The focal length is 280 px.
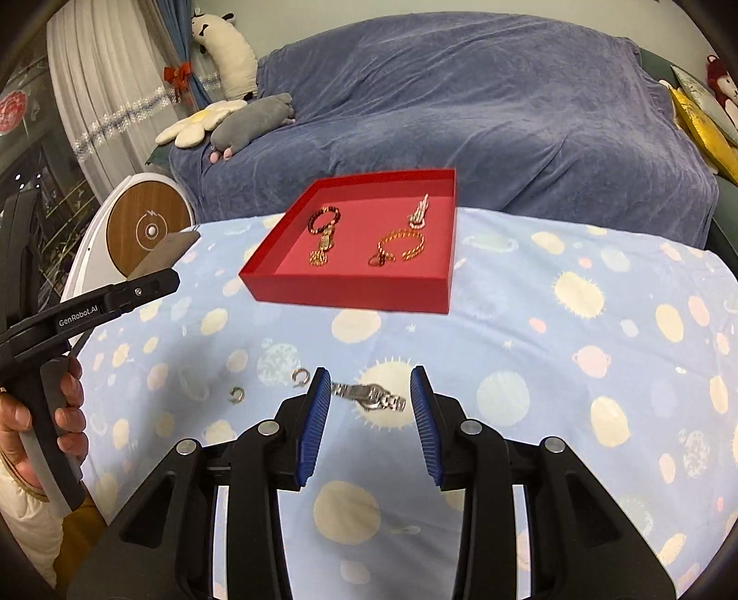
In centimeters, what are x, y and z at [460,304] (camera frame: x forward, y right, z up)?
(27.2, 9.0, -0.5)

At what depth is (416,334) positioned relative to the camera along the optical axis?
0.866 ft

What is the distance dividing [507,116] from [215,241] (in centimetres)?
88.9

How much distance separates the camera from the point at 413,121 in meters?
0.750

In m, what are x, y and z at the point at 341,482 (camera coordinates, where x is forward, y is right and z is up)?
(0.183, -0.021, -0.139)

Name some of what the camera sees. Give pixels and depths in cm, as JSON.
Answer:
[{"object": "silver watch", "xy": [369, 395], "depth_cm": 22.9}]

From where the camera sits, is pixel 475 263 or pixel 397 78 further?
pixel 397 78

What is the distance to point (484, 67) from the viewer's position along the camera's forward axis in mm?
754

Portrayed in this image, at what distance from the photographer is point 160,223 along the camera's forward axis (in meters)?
0.959

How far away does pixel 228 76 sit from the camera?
48.09 inches

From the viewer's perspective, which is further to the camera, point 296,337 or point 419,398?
point 296,337

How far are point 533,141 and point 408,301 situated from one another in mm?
682

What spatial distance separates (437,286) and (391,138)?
0.677 m

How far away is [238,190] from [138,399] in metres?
0.948

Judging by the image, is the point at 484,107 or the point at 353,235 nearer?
the point at 353,235

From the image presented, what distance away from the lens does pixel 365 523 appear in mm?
157

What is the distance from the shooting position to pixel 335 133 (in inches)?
33.73

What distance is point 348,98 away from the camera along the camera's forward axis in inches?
40.24
